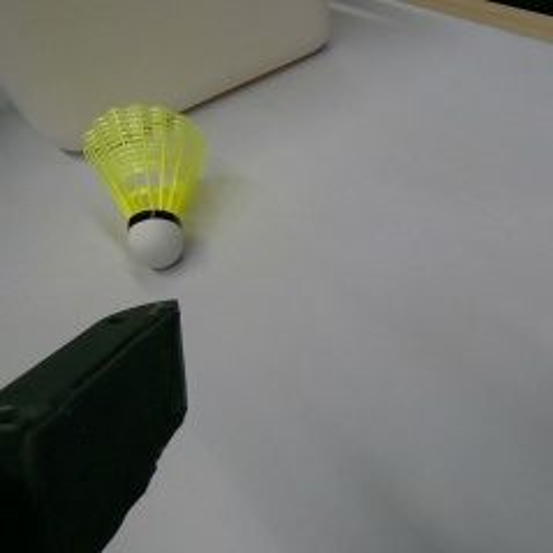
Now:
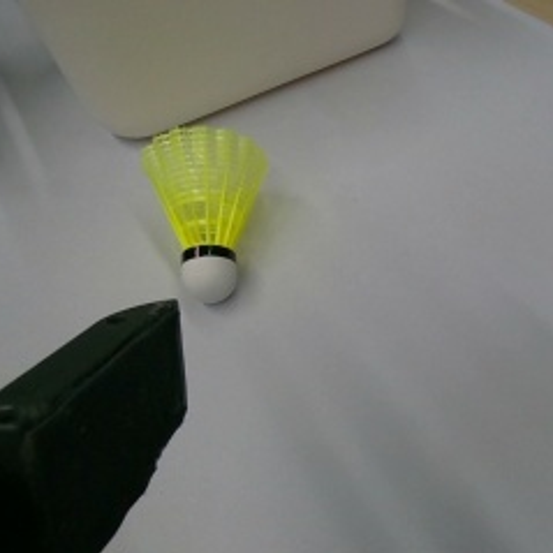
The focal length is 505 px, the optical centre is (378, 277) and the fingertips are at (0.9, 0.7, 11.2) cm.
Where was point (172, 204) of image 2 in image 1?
[115, 181]
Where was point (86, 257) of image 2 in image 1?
[40, 251]
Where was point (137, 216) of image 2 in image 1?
[88, 212]
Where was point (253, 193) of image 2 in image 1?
[194, 168]
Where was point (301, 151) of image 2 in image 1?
[243, 141]
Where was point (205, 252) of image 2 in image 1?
[148, 215]
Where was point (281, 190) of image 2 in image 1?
[224, 173]
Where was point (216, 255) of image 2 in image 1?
[159, 218]
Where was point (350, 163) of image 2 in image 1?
[290, 144]
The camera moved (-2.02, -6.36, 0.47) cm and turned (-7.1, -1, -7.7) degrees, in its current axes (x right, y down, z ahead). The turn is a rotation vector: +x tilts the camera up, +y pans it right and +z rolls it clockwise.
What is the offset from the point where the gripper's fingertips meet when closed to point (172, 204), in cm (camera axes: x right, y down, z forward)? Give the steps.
Match in image 1: (115, 181)
Lens distortion: small
With the camera's turn undone = (115, 181) rotated by (7.1, 1, 7.7) degrees = (137, 80)
Shift in y = 80 - 204 = -124 px
Pixels from centre = 80 - 277 = -197 px
Depth = (focal length * move down - pixels from centre * move ahead) / shift = (505 * (-6.36) - (-197) * 0.47) / (-124) = (-3211.8 - (-92.59)) / (-124) = -3119.21 / (-124) = 25.2 cm
Right of the camera = (x - centre x) * depth / focal length = (172 - 378) * 25.2 / 505 = -10.3 cm
Down from the camera = (y - centre y) * depth / focal length = (204 - 277) * 25.2 / 505 = -3.6 cm
Offset = (right, down, depth) - fingertips = (-10.3, -3.6, 25.2) - (0.9, 0.7, 11.2) = (-11.2, -4.3, 14.0) cm
Between the fingers? no
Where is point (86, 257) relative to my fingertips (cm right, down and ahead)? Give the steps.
Match in image 1: (40, 251)
Lens distortion: small
With the camera's turn undone = (40, 251) rotated by (7.1, 1, 7.7) degrees = (57, 143)
Shift in y = 143 - 257 = -114 px
Pixels from centre = 143 - 277 = -134 px
Depth = (focal length * move down - pixels from centre * move ahead) / shift = (505 * (-6.36) - (-134) * 0.47) / (-114) = (-3211.8 - (-62.98)) / (-114) = -3148.82 / (-114) = 27.6 cm
Right of the camera = (x - centre x) * depth / focal length = (86 - 378) * 27.6 / 505 = -16.0 cm
Down from the camera = (y - centre y) * depth / focal length = (257 - 277) * 27.6 / 505 = -1.1 cm
Offset = (right, down, depth) - fingertips = (-16.0, -1.1, 27.6) - (0.9, 0.7, 11.2) = (-16.9, -1.8, 16.4) cm
Between the fingers? no
